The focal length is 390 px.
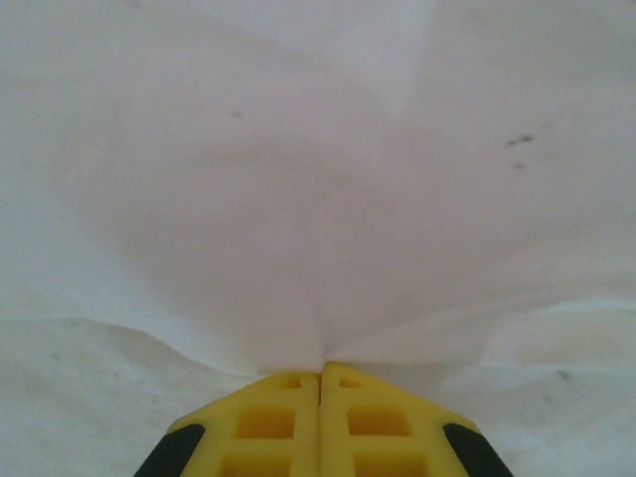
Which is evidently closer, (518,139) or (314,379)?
(314,379)

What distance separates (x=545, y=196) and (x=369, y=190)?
0.049 meters

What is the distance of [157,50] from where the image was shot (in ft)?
0.327

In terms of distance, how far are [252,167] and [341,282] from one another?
38 mm

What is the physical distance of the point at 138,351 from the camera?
10.2 cm

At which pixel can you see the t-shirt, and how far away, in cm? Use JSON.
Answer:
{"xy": [298, 229], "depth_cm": 10.3}

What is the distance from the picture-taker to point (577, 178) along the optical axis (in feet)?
0.351

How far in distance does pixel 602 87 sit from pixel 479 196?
0.046 metres

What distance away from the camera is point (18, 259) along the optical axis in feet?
0.327

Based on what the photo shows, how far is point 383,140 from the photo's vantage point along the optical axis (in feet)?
0.340

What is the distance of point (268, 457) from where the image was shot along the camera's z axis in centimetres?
5.8

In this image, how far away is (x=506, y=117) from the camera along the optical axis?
105 millimetres

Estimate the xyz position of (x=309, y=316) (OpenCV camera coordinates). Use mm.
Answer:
(-3, 22, 103)

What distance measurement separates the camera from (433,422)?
0.064 m

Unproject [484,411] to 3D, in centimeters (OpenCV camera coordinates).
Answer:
(4.4, 4.8, 10.5)

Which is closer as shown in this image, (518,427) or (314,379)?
(314,379)

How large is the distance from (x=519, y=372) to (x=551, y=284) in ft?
0.084
